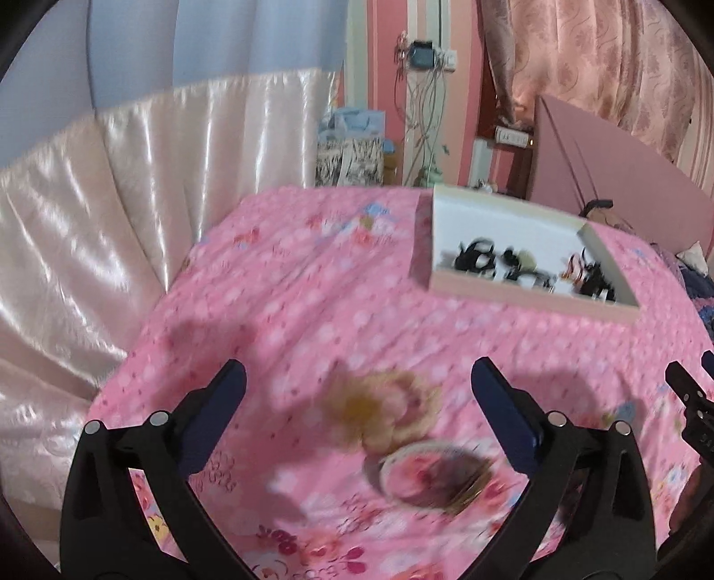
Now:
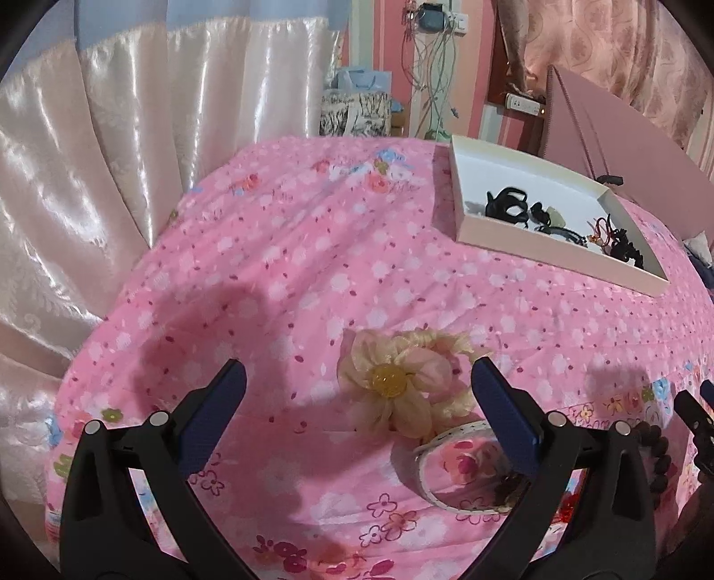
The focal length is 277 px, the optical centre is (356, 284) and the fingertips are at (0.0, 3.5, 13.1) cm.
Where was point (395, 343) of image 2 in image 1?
[368, 380]
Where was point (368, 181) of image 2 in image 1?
[355, 238]
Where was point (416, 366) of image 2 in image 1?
[383, 398]
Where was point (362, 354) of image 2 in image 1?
[342, 389]
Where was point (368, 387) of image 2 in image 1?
[345, 413]
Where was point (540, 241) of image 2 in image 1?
[504, 290]
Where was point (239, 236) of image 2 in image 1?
[245, 288]
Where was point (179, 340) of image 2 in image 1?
[200, 377]
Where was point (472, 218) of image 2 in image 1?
[439, 274]
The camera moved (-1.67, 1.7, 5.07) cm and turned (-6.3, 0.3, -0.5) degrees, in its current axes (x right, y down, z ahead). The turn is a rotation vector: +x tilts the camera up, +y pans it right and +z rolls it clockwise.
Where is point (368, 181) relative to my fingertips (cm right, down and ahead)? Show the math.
Match in image 1: (355, 238)
Lens distortion: too large to triangulate
Depth by eye ≈ 29.6 cm
Right of the camera ≈ 1.3 cm
Down from the camera ≈ -11.5 cm
From the fingertips = (right, down, depth) - fingertips = (1.3, -11.5, 29.6) - (0.0, 3.5, 13.1) = (1.3, -15.0, 16.5) cm
Is that point where the fingertips would close? no
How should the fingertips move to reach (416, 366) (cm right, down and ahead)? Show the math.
Match in image 1: (383, 398)
Lens distortion: small
With the camera's turn undone = (383, 398) rotated by (6.3, -0.3, 0.5) degrees = (380, 364)
Disparity in x = 380 - 416 = -36 px
Pixels from centre = 380 - 356 = 24 px
Depth = (focal length · move right - pixels from centre · move ahead) / disparity = (277 · (-1.67) - 24 · 5.07) / (-36) = (-462.59 - 121.68) / (-36) = -584.27 / (-36) = 16.2 cm
Right of the camera ≈ 3.7 cm
Down from the camera ≈ 5.0 cm
From the fingertips = (right, down, depth) - fingertips = (3.7, 5.0, 16.2) - (0.0, 3.5, 13.1) = (3.7, 1.5, 3.1) cm
Is that point where the fingertips would close? no
